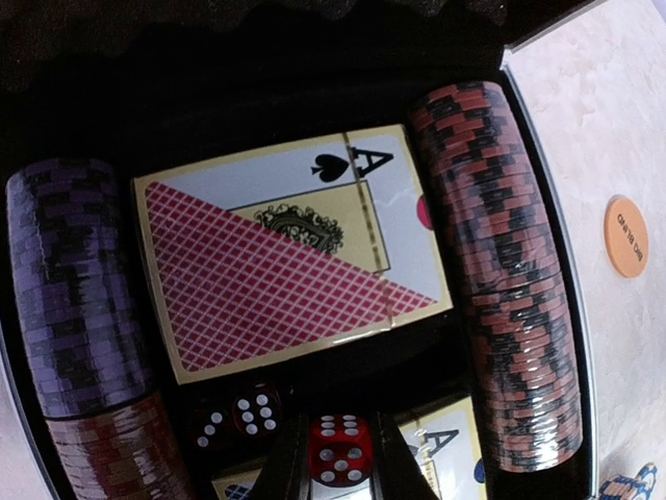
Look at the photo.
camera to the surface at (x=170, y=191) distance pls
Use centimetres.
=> 10
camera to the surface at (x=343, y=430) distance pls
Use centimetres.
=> 9
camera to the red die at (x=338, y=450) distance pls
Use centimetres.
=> 8
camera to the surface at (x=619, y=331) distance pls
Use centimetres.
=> 17
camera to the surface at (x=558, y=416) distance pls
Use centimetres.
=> 10
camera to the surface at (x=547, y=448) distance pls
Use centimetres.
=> 10
